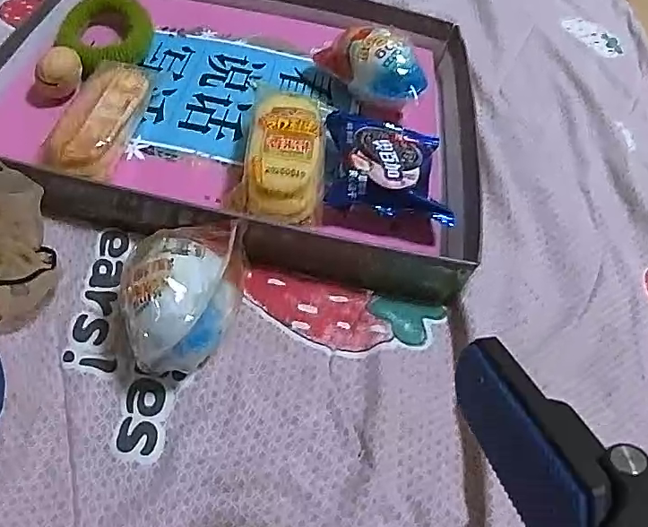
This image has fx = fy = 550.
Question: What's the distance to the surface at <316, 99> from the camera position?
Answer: 0.322 m.

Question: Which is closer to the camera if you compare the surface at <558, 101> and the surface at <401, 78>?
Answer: The surface at <401, 78>.

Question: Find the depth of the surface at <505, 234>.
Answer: 0.318 m.

